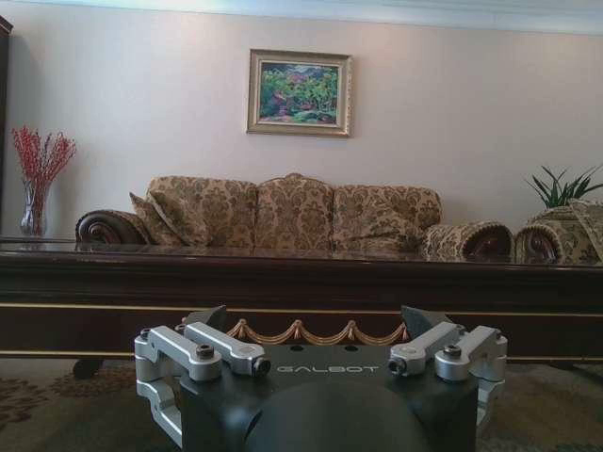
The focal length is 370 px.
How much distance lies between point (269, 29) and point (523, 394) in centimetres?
286.1

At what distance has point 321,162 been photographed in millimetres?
2866

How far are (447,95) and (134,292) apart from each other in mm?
2943

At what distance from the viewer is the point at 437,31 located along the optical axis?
294.7 centimetres

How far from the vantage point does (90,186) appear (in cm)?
276.6

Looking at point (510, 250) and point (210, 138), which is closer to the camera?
point (510, 250)

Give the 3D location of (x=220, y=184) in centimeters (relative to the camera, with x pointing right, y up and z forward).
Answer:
(-52.2, 30.6, 254.2)

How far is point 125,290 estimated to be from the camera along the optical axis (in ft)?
2.34

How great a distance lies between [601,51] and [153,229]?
3.75 m

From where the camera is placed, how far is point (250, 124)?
2838 mm

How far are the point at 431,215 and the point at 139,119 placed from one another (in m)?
2.27

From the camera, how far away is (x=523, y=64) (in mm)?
2973

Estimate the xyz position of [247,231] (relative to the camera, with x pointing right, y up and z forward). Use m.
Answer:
(-0.325, -0.018, 2.476)

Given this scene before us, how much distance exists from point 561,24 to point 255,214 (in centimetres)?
295.5

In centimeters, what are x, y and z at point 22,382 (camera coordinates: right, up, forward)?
(-98.1, -55.4, 131.2)

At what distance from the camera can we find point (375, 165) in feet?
9.46

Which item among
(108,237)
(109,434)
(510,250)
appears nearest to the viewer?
(109,434)

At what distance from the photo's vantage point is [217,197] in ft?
8.16

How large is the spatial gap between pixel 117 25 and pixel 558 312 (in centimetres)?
331.1

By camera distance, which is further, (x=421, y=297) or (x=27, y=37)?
(x=27, y=37)

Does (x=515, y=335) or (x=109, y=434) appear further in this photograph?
(x=109, y=434)

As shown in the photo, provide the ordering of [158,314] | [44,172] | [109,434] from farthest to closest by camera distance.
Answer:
[44,172]
[109,434]
[158,314]

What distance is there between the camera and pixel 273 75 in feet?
9.37
